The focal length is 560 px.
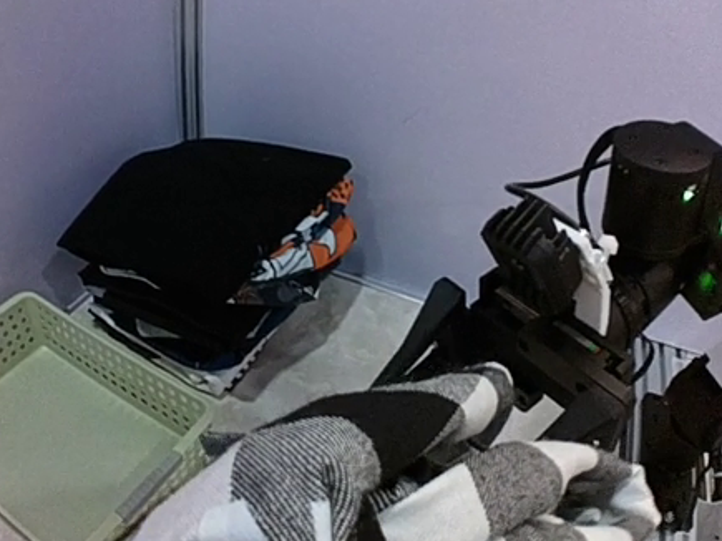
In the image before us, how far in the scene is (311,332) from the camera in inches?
28.20

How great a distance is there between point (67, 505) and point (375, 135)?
58.6cm

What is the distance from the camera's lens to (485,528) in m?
0.109

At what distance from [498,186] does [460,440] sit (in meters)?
0.631

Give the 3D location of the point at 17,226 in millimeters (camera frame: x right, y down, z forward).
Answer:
(-400, -46, 573)

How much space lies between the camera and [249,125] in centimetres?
81.3

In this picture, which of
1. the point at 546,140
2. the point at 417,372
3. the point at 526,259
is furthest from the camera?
the point at 546,140

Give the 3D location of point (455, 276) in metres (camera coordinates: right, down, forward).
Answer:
(0.139, 0.009, 0.822)

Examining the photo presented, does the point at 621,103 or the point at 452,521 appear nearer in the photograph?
the point at 452,521

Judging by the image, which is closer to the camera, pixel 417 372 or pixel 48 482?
pixel 417 372

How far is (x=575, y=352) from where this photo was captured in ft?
0.856

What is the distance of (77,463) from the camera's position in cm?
51.2

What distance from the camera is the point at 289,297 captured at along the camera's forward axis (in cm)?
60.1

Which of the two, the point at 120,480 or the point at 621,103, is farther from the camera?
the point at 621,103

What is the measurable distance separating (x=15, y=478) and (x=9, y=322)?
0.184 meters

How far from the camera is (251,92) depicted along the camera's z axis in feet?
2.565

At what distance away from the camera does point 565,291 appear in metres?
0.234

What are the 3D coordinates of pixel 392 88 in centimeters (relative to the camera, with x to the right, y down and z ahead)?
(4.2, -23.3, 70.2)

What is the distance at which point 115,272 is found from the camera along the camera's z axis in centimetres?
59.1

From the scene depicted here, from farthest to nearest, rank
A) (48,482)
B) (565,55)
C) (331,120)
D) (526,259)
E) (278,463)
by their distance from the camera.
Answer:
(331,120)
(565,55)
(48,482)
(526,259)
(278,463)

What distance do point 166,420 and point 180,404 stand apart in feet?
0.162

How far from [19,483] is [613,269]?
0.563m

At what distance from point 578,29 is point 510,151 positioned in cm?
17.9
